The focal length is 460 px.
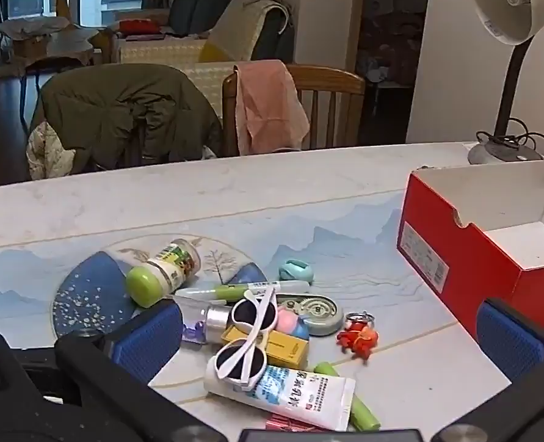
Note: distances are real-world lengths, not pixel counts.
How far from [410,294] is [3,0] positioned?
5.052 metres

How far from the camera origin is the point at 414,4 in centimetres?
443.6

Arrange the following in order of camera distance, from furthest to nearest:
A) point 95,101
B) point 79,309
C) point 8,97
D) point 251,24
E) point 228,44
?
point 8,97 > point 228,44 > point 251,24 > point 95,101 > point 79,309

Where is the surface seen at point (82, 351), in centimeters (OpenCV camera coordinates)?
(-4.1, 2.8, 8.8)

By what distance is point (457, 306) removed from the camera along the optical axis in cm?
45.9

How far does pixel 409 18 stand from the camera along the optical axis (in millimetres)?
4056

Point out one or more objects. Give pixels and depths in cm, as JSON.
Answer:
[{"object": "table", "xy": [30, 215], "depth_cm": 60.6}]

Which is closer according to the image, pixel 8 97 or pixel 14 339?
pixel 14 339

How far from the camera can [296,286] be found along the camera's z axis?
48.8cm

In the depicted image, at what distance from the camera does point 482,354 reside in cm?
41.5

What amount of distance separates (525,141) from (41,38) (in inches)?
128.01

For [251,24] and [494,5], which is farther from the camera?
[251,24]

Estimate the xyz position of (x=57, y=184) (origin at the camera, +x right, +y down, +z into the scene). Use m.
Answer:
(-0.351, -0.054, 0.685)

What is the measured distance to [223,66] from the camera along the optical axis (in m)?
2.024

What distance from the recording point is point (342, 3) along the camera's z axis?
215.2 centimetres

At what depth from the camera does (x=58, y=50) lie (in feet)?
10.323

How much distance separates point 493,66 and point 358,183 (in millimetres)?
645

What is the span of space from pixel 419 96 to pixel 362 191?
0.826 m
